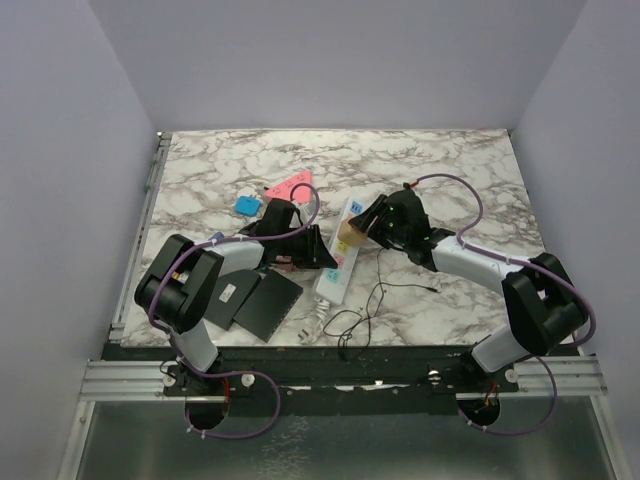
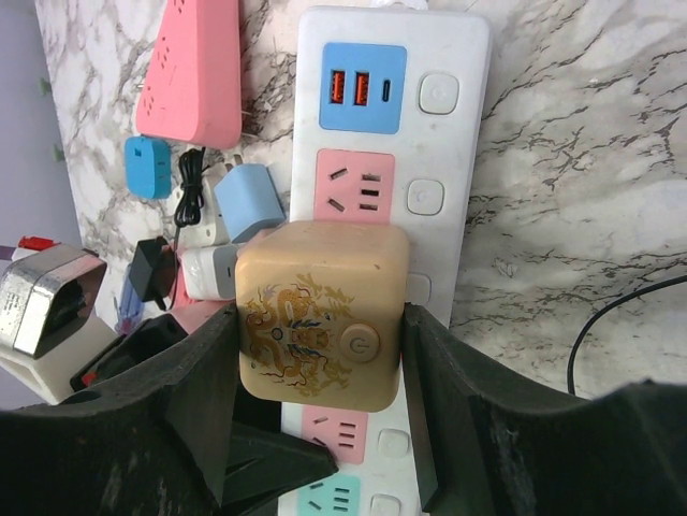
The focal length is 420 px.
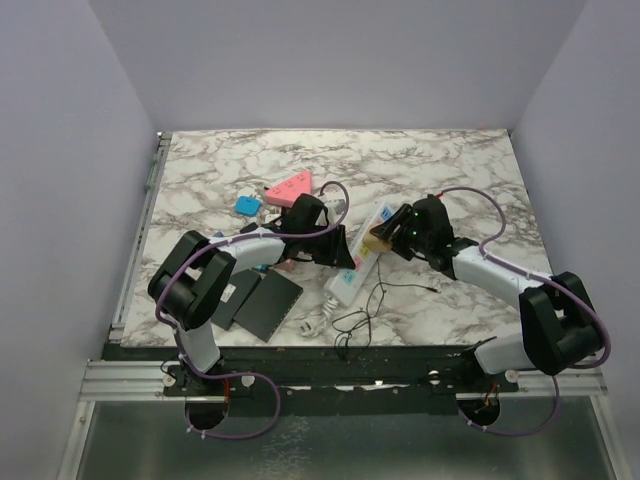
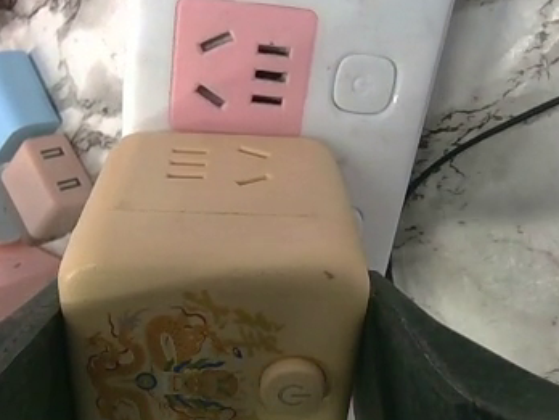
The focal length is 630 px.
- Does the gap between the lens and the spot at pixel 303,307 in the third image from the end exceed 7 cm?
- yes
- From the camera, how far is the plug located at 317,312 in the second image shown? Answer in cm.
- 13.4 cm
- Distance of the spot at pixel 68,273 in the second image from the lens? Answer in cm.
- 18.7 cm
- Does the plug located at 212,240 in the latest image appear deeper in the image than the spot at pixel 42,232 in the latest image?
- no
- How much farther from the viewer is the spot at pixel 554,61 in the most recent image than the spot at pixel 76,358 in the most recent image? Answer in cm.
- 4.7 cm
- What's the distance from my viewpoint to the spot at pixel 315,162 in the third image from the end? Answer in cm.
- 17.9 cm
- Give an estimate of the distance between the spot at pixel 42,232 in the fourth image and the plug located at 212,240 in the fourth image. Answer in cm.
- 22.2 cm
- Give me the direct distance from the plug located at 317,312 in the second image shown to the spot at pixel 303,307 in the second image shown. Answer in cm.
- 0.5 cm
